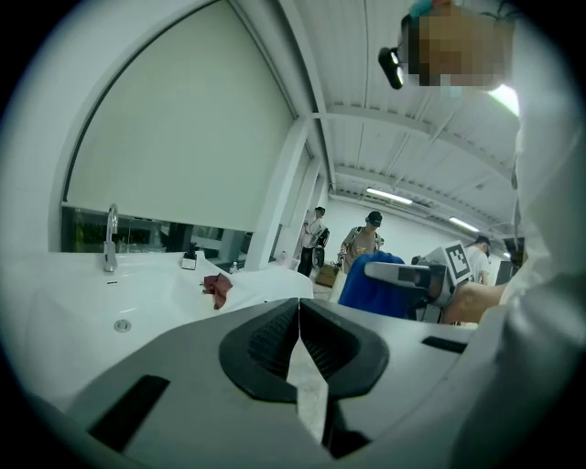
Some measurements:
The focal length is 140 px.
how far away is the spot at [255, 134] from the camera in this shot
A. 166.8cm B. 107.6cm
B
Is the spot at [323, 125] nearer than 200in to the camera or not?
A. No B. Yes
B
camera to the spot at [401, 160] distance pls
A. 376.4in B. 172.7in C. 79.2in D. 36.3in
C
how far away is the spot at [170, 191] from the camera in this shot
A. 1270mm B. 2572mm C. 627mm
C
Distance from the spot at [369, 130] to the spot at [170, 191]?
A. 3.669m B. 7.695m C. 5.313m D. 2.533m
D
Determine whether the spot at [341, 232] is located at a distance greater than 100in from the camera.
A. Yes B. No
A
